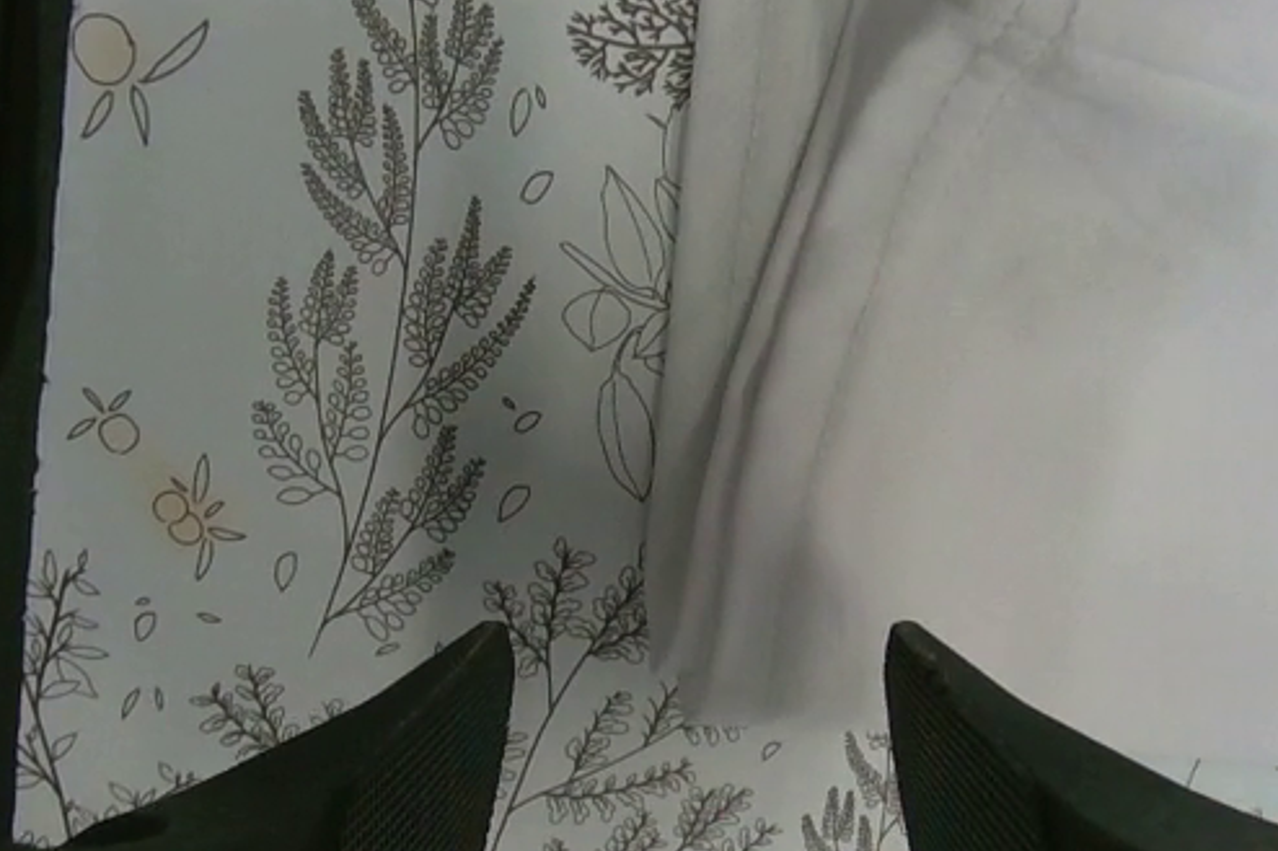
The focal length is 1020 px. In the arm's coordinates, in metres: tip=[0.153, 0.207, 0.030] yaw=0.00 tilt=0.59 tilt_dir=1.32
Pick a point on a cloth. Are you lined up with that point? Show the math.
Cloth: pixel (1126, 386)
Where the gripper would land: (676, 592)
Error right in the image: about 0.076 m
Error up in the image: about 0.032 m
Image right, in the arm's axes = (cos(yaw), sin(yaw)) = (cos(0.00), sin(0.00)) = (1.000, 0.000)
Image up, in the arm's axes = (-sin(yaw), cos(yaw)) = (0.000, 1.000)
Move = error right * image right + error up * image up = 0.076 * (1.000, 0.000) + 0.032 * (0.000, 1.000) = (0.076, 0.032) m
Goal = tip + move = (0.153, 0.207) + (0.076, 0.032) = (0.229, 0.239) m
Distance to move = sqrt(0.076^2 + 0.032^2) = 0.082 m
Lined up (within 0.02 m)? 0.082 >= 0.02, so no
